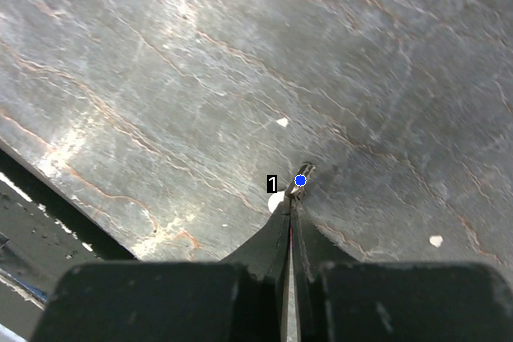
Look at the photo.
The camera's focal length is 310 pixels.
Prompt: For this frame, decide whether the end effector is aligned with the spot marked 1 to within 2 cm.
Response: yes

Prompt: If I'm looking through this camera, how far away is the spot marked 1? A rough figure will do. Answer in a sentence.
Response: Along the camera's viewing axis, the spot marked 1 is 15 cm out.

